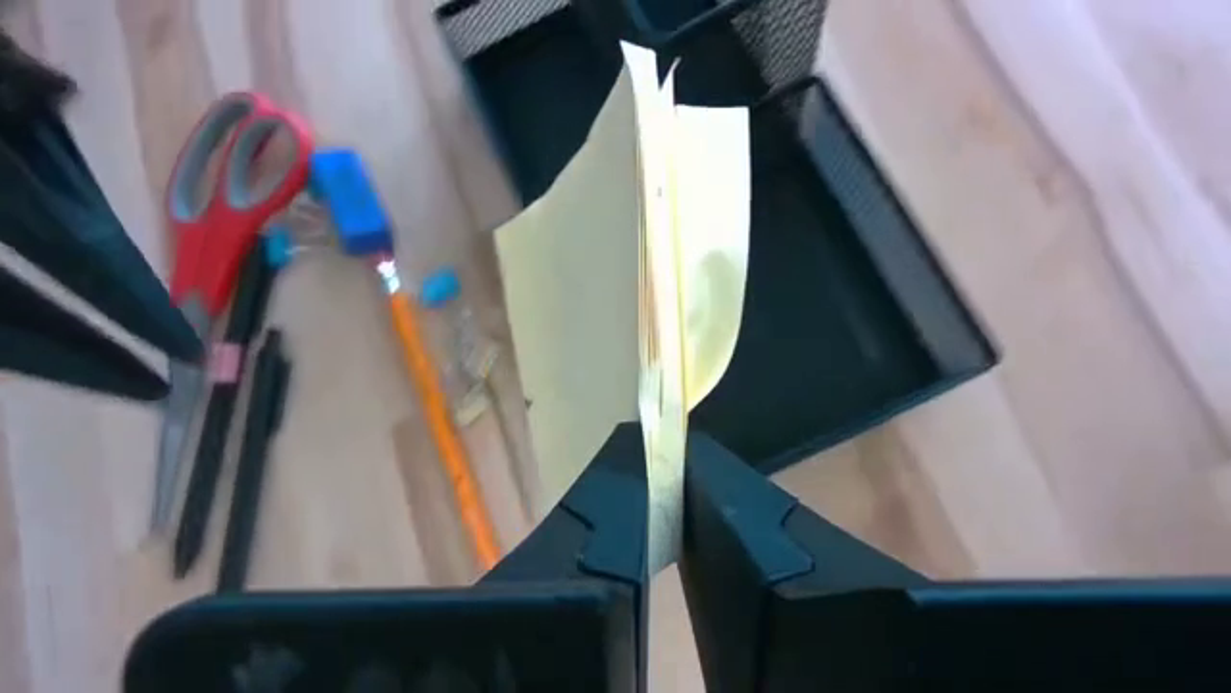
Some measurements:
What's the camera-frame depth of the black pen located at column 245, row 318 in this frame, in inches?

10.4 in

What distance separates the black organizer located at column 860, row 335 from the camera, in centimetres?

22.3 cm

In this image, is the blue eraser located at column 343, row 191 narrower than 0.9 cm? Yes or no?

no

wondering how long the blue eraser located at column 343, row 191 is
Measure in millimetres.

51 mm

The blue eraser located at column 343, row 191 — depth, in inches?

10.2 in

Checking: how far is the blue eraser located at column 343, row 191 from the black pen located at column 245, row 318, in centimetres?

6.9 cm

